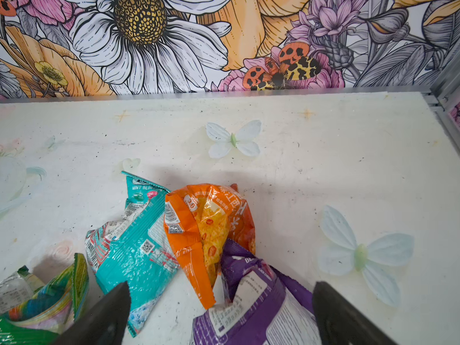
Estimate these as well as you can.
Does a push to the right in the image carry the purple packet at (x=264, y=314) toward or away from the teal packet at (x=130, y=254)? away from
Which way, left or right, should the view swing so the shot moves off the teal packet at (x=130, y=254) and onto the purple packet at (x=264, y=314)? right
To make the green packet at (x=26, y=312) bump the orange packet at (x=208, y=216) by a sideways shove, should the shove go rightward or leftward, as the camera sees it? rightward
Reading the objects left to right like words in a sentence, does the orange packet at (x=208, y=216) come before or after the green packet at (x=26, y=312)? after
